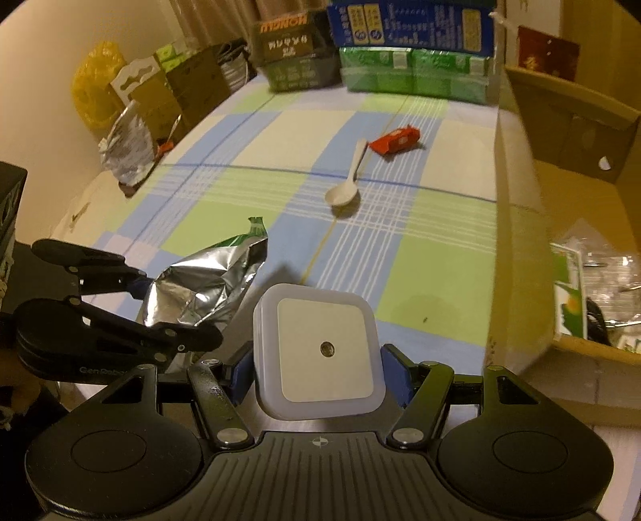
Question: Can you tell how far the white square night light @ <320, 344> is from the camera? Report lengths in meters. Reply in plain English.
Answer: The white square night light @ <320, 344> appears at a camera distance of 0.125 m.

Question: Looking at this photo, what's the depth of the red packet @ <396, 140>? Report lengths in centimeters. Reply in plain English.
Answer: From where the picture was taken, the red packet @ <396, 140> is about 34.1 cm away.

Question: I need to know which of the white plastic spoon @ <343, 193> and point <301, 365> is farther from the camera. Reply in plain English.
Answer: Between the white plastic spoon @ <343, 193> and point <301, 365>, the greater distance from the camera belongs to the white plastic spoon @ <343, 193>.

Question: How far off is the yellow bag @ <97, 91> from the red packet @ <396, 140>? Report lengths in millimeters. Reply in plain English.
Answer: distance from the red packet @ <396, 140> to the yellow bag @ <97, 91> is roughly 1504 mm

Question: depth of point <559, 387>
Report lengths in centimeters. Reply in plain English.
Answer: The range from the camera to point <559, 387> is 10.6 cm.

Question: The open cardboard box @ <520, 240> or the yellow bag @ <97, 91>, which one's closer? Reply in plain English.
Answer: Between the yellow bag @ <97, 91> and the open cardboard box @ <520, 240>, the one closer to the camera is the open cardboard box.

